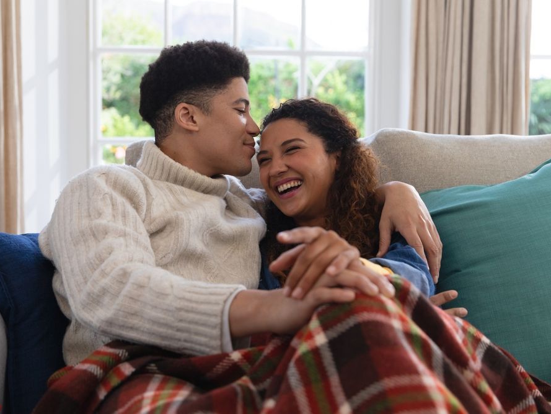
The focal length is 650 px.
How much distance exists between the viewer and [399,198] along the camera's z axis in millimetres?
1538

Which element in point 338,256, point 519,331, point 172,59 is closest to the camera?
point 338,256

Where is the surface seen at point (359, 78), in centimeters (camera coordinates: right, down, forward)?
(44, -68, 347)

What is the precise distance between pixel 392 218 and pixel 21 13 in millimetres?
2096

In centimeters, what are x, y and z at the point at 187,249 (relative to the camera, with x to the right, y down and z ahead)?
(-19, 9, 141)

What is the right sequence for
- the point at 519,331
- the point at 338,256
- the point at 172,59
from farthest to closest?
the point at 172,59 → the point at 519,331 → the point at 338,256

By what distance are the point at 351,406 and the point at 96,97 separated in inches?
111

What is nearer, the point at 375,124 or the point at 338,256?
the point at 338,256

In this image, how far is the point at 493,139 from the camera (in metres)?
1.86

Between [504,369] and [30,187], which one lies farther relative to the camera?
[30,187]

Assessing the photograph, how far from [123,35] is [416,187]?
2.10 m

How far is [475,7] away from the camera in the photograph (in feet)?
10.00

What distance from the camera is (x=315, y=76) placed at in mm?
3432

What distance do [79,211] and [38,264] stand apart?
0.19 m

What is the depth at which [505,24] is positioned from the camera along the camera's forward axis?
10.0ft

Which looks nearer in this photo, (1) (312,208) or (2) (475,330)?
(2) (475,330)

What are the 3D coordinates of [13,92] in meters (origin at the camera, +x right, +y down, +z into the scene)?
(-1.12, -0.49, 2.78)

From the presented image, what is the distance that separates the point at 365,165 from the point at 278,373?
854mm

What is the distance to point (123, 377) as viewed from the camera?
3.37ft

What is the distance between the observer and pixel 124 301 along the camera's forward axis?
1.07 metres

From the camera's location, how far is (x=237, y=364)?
1020mm

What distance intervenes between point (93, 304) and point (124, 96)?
243 centimetres

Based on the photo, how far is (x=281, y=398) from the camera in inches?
33.5
